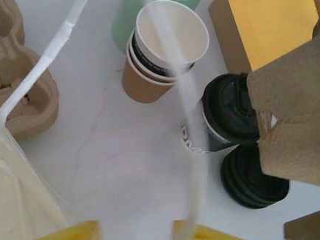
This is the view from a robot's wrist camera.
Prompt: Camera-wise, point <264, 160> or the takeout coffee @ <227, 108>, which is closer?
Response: Point <264, 160>

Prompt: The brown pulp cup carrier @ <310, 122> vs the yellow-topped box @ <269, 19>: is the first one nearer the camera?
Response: Yep

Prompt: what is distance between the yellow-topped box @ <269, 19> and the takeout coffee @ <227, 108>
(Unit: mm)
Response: 289 mm

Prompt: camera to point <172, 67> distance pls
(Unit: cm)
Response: 32.2 cm

